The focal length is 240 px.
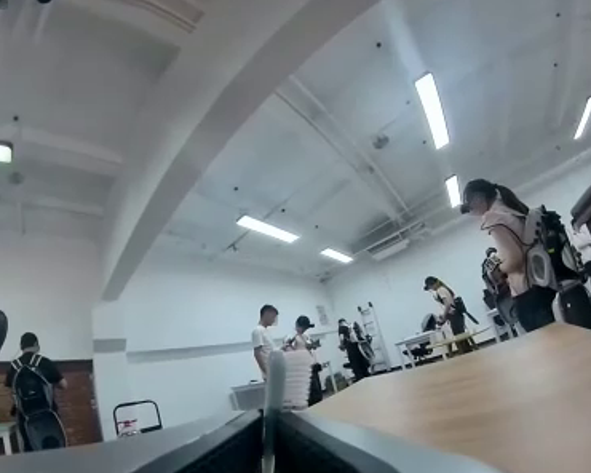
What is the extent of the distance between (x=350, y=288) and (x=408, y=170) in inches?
107.99

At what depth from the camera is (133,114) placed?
1882 millimetres

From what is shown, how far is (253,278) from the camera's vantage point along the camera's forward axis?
416.5 cm

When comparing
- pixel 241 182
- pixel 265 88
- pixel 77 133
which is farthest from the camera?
pixel 241 182

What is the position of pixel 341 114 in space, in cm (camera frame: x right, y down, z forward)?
(53.3, -143.9, 279.2)

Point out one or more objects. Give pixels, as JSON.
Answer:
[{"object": "slim white toothbrush", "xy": [275, 385]}]

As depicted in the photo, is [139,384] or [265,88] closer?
[265,88]

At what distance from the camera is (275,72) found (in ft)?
3.348

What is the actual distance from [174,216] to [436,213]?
15.258ft

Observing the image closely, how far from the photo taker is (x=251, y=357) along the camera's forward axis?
3317 millimetres

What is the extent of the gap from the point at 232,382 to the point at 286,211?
2.722 m

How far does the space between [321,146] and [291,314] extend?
2979 millimetres

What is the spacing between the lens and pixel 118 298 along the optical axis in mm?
2177

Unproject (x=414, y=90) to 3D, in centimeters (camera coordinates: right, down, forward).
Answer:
(142.1, -181.1, 269.9)

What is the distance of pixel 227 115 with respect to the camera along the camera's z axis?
1126 millimetres

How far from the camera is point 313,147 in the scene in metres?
2.980

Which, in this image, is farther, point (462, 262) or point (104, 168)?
point (462, 262)

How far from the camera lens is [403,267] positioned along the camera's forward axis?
15.770 ft
